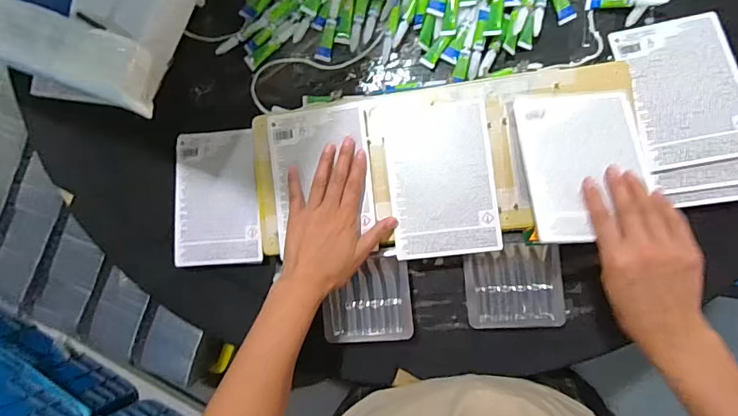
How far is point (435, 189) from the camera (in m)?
0.52
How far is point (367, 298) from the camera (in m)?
0.54
